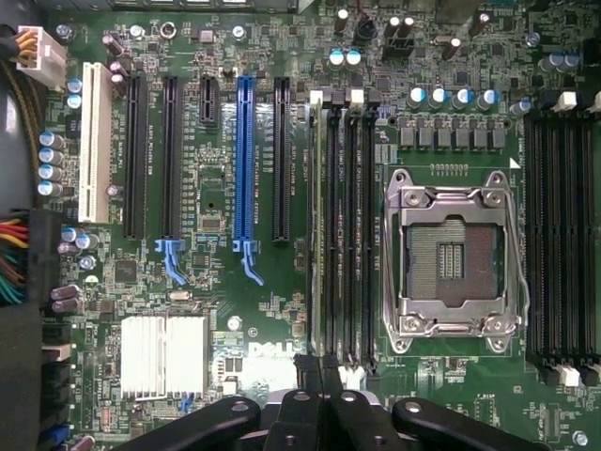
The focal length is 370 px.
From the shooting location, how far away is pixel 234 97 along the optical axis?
8.34 inches

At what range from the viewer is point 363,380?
20.2 centimetres

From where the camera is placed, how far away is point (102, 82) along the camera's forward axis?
0.200 meters

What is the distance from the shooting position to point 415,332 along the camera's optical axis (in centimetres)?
20.4

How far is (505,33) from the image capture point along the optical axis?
0.706 feet

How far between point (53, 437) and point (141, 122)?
17.8cm

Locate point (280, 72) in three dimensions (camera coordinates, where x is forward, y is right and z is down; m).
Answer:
(0.213, -0.011, -0.091)

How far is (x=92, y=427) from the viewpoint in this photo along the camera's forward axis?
8.05 inches

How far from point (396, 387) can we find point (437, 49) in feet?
0.644

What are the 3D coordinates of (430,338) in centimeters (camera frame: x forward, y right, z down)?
(20.8, 7.4, 6.1)

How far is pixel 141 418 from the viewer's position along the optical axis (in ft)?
0.672

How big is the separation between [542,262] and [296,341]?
0.147m

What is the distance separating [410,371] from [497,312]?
2.30 inches

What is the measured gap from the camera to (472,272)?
0.680ft

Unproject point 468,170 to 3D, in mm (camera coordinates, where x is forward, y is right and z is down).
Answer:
(212, 97, -34)

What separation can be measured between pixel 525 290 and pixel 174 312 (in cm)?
19.7

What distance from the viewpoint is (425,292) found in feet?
0.677

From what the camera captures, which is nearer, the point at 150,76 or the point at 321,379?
the point at 321,379

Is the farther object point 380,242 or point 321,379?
point 380,242

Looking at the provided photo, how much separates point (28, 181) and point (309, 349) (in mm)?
181
